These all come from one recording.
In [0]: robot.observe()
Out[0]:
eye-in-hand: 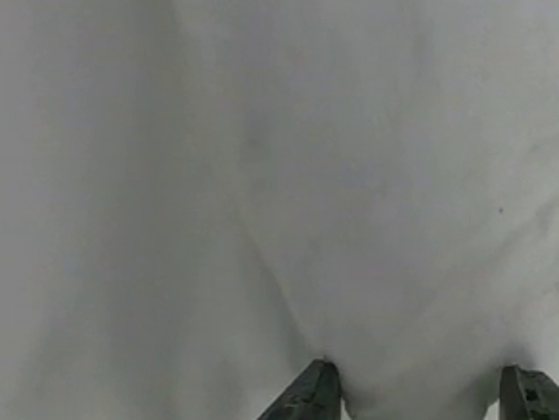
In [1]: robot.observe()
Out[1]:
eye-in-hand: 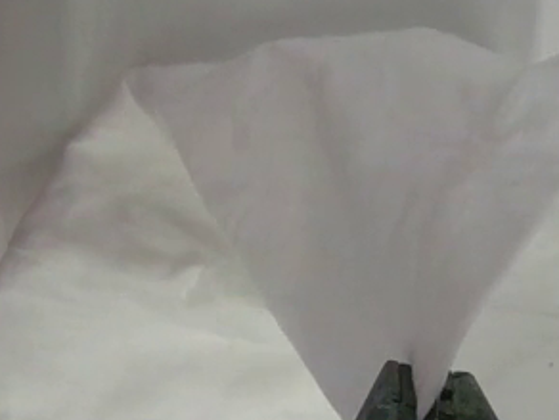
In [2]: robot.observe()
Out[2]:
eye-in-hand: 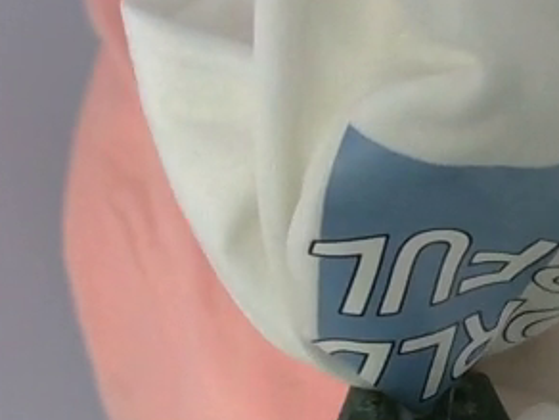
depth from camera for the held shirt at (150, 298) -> roughly 33.1cm
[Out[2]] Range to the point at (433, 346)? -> roughly 11.2cm
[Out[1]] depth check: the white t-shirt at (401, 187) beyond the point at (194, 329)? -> nope
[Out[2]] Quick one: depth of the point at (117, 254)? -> roughly 34.7cm
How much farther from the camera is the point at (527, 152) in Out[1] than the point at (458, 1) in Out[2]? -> 7.1cm
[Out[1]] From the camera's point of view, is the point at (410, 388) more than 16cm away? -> nope
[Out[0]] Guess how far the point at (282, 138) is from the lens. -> roughly 13.8cm
